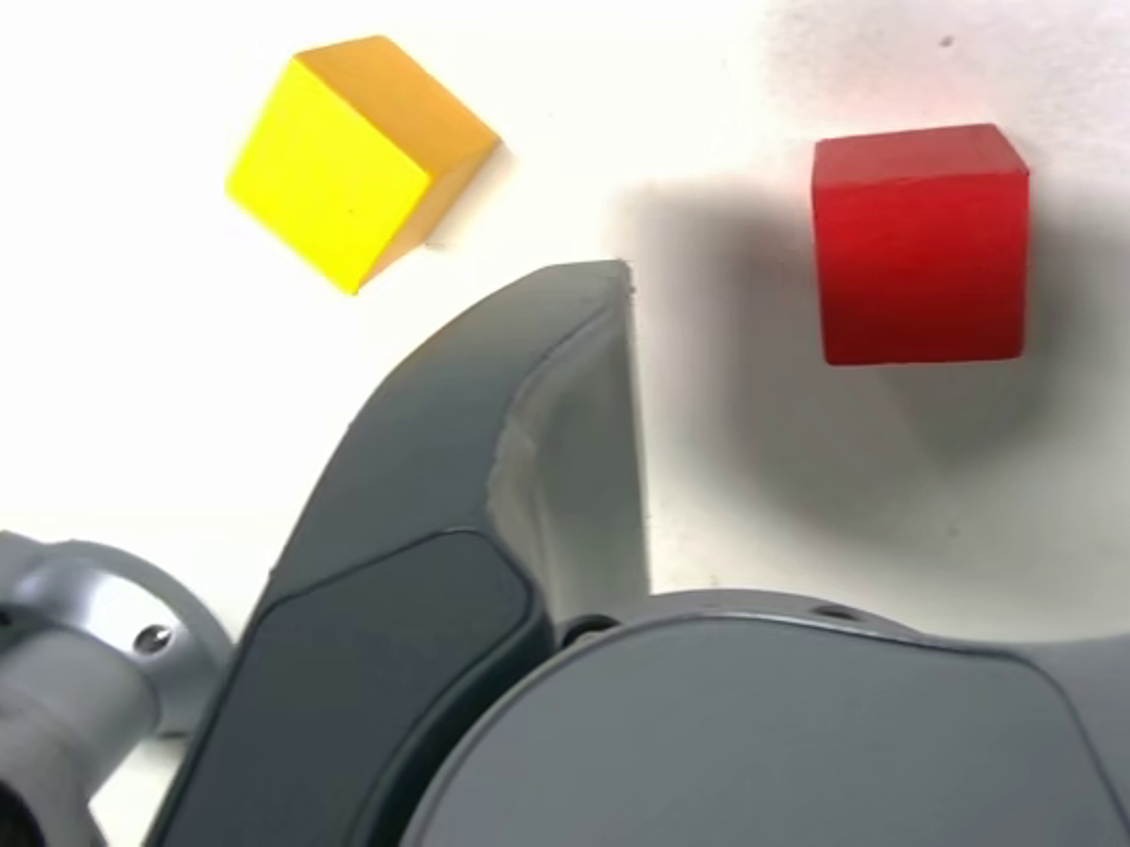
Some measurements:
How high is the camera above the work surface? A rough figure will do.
0.20 m
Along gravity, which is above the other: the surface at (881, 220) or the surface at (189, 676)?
the surface at (881, 220)
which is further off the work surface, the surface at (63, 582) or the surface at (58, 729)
the surface at (58, 729)
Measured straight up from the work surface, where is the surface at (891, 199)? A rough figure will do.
0.04 m
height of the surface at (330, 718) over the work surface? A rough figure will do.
0.16 m
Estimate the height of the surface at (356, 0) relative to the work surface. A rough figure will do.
0.00 m
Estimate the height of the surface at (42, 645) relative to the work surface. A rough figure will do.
0.03 m
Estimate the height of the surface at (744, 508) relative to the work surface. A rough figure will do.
0.00 m
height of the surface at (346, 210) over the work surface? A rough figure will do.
0.04 m
